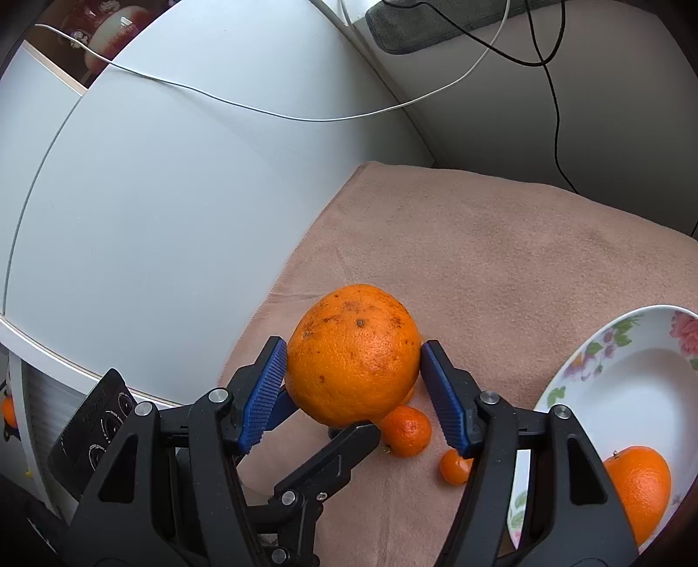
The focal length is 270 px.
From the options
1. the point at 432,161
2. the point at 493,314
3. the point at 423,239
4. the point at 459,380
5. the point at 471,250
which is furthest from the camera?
the point at 432,161

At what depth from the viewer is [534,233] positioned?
18.5 centimetres

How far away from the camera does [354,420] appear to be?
101mm

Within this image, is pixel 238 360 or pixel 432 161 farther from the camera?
pixel 432 161

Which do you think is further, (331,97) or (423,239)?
(331,97)

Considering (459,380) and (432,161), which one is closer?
(459,380)

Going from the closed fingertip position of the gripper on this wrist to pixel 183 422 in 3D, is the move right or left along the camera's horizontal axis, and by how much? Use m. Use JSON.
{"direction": "left", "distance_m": 0.054}

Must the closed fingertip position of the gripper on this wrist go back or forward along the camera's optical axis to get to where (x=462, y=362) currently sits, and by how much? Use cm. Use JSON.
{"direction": "forward", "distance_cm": 5.4}

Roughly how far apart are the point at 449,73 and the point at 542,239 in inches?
10.41

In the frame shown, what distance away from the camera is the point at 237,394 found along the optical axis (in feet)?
0.252

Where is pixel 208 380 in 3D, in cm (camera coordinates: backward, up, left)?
(-34.9, -16.2, 22.0)

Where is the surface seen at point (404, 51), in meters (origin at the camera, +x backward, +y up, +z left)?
(-0.272, 0.314, -0.075)

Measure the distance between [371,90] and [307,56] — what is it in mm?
125

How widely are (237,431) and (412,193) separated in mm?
294

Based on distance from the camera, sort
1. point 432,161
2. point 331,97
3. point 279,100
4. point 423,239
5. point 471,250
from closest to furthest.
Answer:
point 471,250
point 423,239
point 279,100
point 331,97
point 432,161

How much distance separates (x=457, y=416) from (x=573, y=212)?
0.685 feet

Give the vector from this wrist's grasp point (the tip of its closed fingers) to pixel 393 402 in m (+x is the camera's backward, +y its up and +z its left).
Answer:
(0.024, -0.018, -0.017)

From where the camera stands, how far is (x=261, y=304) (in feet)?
1.221

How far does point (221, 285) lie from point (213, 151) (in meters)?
0.174

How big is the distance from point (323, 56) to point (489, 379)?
0.437 m

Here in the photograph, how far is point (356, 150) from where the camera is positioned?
0.385 m

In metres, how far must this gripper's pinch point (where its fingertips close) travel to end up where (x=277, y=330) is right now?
0.228

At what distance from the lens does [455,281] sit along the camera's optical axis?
8.54 inches

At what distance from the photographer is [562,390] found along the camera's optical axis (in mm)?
107

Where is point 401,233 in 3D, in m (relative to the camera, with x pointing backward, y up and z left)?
(-0.283, 0.045, -0.054)

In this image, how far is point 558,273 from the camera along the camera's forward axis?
160 mm

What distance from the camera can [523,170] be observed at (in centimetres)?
33.7
